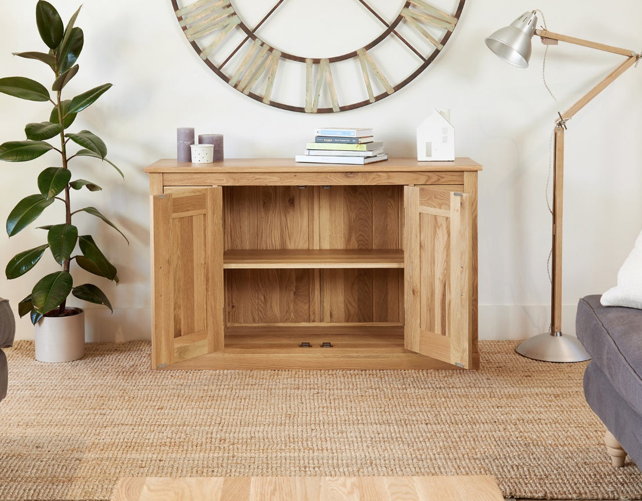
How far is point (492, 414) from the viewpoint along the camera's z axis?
2572mm

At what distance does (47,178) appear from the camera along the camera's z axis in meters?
2.90

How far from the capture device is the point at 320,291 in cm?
345

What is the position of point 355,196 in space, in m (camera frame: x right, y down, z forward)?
(0.15, -0.24, 3.37)

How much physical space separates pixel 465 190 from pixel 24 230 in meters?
1.93

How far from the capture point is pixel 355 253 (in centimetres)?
329

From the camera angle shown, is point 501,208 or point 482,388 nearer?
point 482,388

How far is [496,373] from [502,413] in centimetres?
44

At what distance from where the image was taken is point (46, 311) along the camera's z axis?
2937 mm

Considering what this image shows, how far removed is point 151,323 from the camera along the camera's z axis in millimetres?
3097

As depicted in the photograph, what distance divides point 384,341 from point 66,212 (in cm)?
144

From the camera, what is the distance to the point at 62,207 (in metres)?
3.38

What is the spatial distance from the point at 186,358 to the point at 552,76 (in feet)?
6.44

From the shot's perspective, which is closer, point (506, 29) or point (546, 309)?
point (506, 29)

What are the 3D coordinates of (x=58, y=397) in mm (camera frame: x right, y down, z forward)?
(-939, 526, 2742)

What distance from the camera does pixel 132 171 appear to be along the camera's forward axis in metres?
3.40

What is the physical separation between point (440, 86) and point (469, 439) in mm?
1628

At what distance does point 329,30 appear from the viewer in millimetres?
3309

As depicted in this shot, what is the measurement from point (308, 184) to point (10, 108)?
4.64 feet

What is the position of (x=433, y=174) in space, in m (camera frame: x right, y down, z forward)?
(0.43, -0.29, 2.96)
